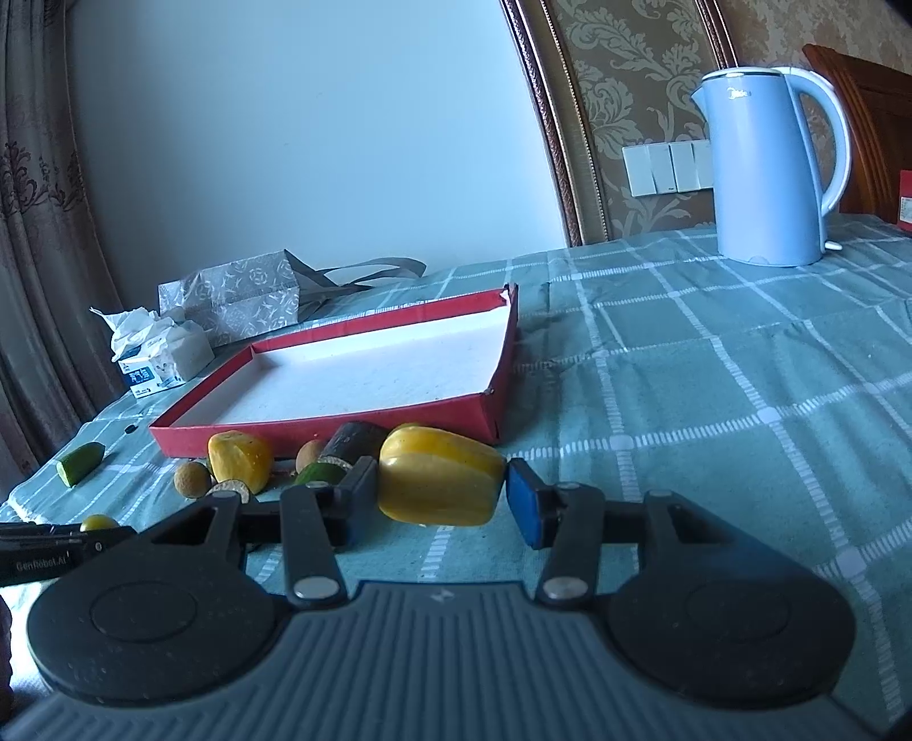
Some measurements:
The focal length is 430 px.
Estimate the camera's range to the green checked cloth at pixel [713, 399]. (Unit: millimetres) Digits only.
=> 211
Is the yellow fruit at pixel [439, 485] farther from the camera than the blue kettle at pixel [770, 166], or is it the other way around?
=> blue kettle
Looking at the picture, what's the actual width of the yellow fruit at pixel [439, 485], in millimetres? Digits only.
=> 39
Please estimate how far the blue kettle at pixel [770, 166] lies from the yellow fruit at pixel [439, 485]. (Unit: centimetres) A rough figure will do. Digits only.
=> 48
